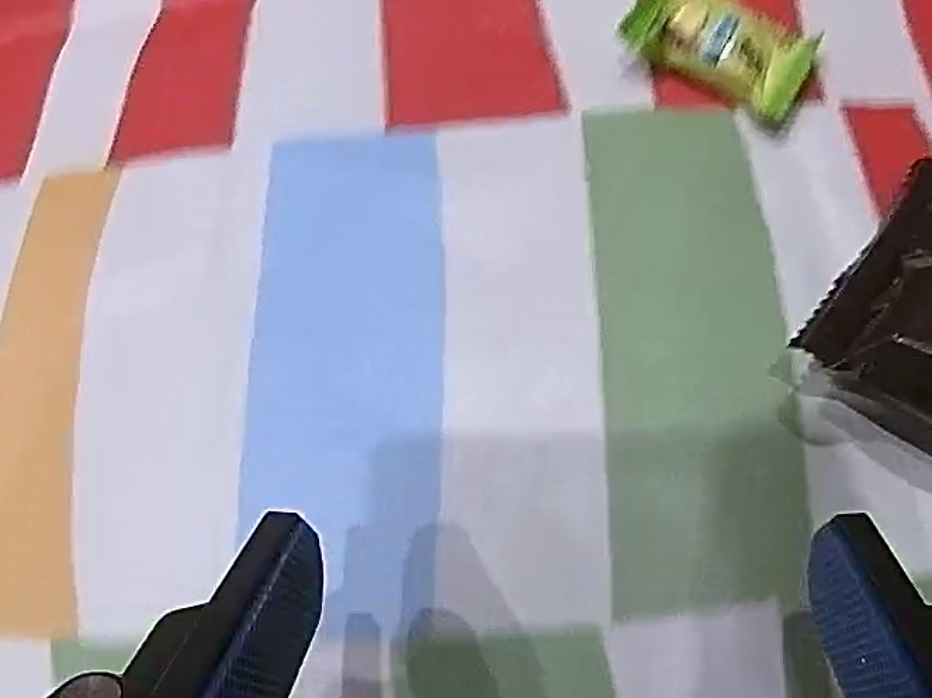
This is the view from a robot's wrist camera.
Please estimate the real-world length of the small green snack packet @ column 696, row 31, taking its longest visible dimension. Give it in centimetres. Tell me briefly.

close to 4.3 centimetres

Depth of the chequered cloth @ column 79, row 170 from the viewer, in centimetres? Answer in a sentence.

It's 18.8 centimetres away.

